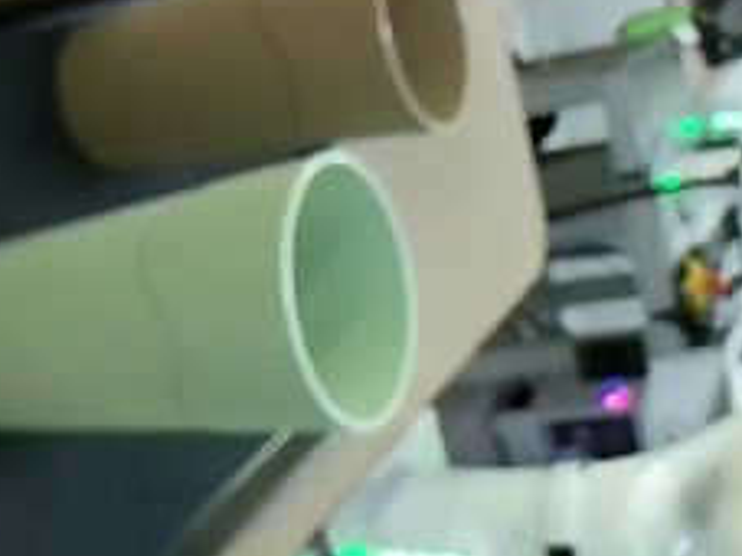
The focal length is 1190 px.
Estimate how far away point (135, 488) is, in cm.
50.7
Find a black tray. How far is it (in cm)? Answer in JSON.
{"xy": [96, 524], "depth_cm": 48.2}
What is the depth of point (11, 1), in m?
0.44
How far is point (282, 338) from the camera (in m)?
0.33
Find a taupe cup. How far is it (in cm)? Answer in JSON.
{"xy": [321, 44], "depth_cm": 41.5}
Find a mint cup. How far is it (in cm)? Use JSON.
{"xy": [233, 305], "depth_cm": 33.2}
